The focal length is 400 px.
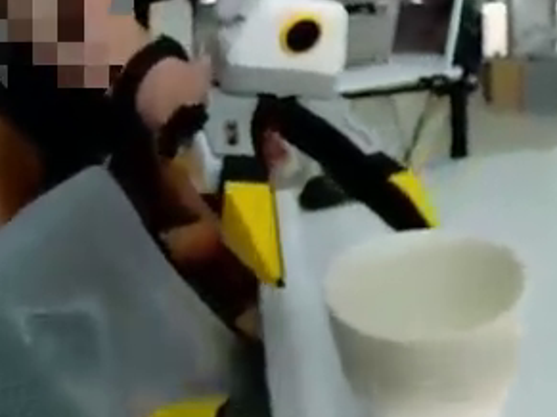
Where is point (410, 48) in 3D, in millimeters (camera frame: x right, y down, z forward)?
(231, -308, 702)

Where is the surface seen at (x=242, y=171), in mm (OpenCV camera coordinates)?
(-19, -18, 204)

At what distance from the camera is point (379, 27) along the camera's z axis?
5.178m

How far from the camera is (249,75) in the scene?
0.229 m

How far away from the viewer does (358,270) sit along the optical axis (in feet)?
0.505

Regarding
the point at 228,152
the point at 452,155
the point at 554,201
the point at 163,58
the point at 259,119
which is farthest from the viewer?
the point at 452,155

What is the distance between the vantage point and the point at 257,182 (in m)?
0.200

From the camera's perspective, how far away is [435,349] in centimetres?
10.5

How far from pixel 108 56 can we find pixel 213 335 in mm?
229

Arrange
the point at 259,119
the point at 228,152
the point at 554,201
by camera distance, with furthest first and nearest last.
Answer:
the point at 554,201, the point at 259,119, the point at 228,152

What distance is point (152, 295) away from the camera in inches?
11.16

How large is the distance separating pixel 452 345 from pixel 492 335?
1.3 cm

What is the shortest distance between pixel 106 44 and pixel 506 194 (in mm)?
476

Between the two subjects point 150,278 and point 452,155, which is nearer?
point 150,278

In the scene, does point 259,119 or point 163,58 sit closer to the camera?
point 259,119

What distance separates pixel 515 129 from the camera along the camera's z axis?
146.32 inches

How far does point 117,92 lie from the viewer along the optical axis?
0.936ft

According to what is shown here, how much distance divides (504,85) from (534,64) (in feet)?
1.616

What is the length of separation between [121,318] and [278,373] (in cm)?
11.2

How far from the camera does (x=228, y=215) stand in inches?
7.80

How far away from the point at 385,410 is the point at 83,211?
0.227 meters

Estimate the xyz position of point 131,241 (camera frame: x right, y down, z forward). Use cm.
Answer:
(-11.3, 2.2, 29.0)

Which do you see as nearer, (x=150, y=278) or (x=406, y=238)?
(x=406, y=238)
